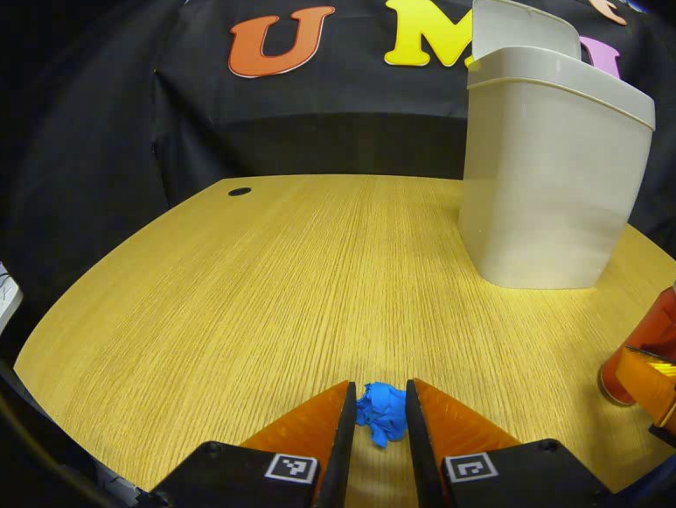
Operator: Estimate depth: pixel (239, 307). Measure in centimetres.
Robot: 25.0 cm.
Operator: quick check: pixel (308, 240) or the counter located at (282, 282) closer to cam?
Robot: The counter located at (282, 282).
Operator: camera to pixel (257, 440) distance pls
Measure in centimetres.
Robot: 7.9 cm.
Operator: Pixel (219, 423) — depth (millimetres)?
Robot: 147 mm.
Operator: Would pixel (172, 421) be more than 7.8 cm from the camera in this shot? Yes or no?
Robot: Yes.
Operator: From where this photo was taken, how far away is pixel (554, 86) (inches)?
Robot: 5.3 in.
